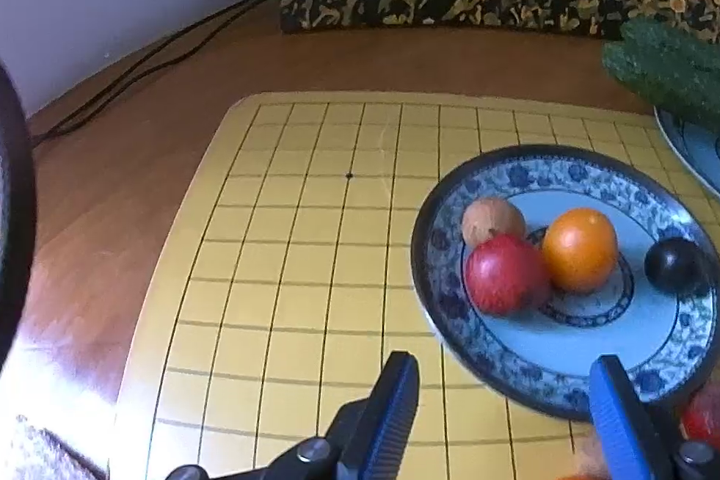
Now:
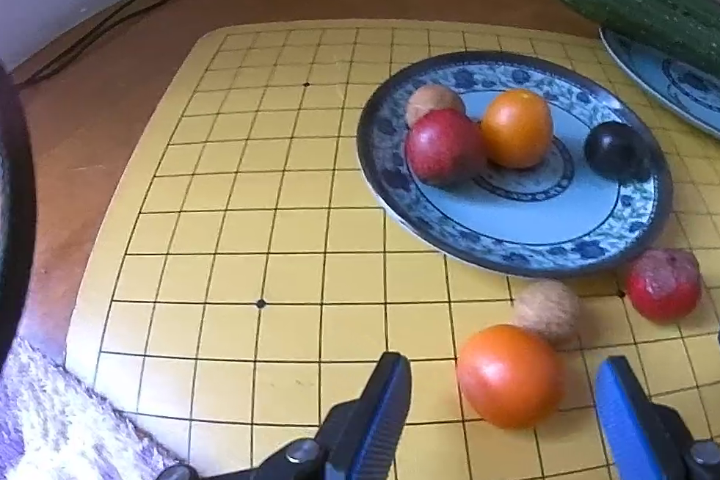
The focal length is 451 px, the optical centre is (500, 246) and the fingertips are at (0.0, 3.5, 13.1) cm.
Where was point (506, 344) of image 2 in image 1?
out of view
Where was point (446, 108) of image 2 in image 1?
[507, 232]
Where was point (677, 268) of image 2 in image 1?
out of view
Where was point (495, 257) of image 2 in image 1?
[558, 398]
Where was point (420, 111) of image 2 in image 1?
[479, 231]
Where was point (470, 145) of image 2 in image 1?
[533, 278]
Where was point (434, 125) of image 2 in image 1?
[495, 256]
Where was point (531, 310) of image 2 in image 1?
[594, 459]
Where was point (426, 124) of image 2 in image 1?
[487, 252]
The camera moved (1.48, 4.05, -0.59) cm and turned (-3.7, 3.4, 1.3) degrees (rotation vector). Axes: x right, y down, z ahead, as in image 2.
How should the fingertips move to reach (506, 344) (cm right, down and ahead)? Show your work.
Match in image 1: out of view, so can't triangulate
Depth by eye ≈ 12.9 cm
Right of the camera = (x - centre x) · depth / focal length = (506 - 500) · 12.9 / 451 = 0.2 cm
Down from the camera = (y - centre y) · depth / focal length = (344 - 246) · 12.9 / 451 = 2.8 cm
Offset = (right, down, depth) - fingertips = (0.2, 2.8, 12.9) - (0.0, 3.5, 13.1) = (0.2, -0.7, -0.2) cm
Between the fingers? yes
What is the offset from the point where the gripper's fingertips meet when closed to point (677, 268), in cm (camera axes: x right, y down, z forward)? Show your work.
Match in image 1: out of view, so can't triangulate
Depth by eye ≈ 15.9 cm
Right of the camera ≈ 6.6 cm
Down from the camera ≈ 0.8 cm
Offset = (right, down, depth) - fingertips = (6.6, 0.8, 15.9) - (0.0, 3.5, 13.1) = (6.6, -2.7, 2.8) cm
Between the fingers? no
